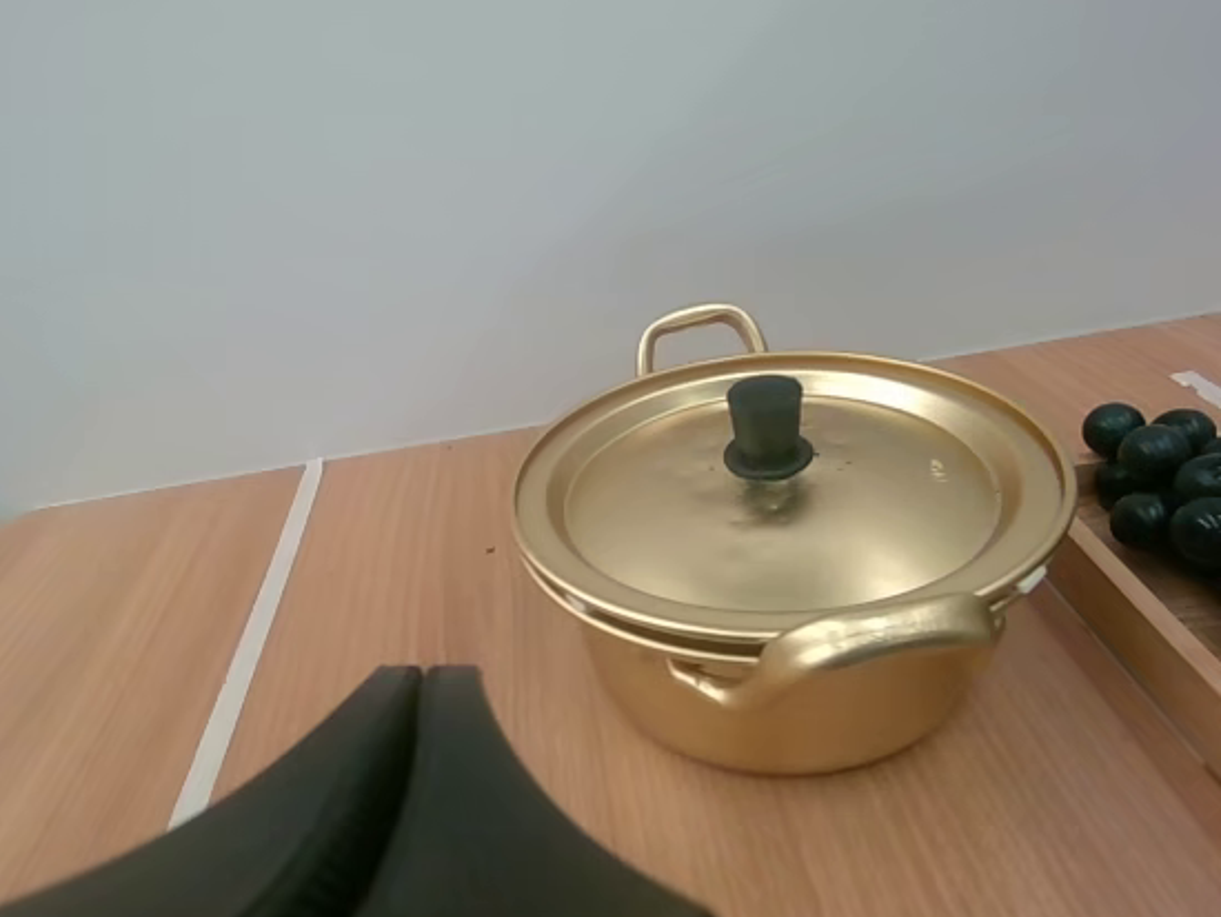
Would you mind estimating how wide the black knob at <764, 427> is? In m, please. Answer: 0.021 m, roughly.
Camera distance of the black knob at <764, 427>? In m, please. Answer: The camera is 0.261 m from the black knob at <764, 427>.
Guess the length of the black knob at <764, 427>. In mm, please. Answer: Maybe 32 mm.
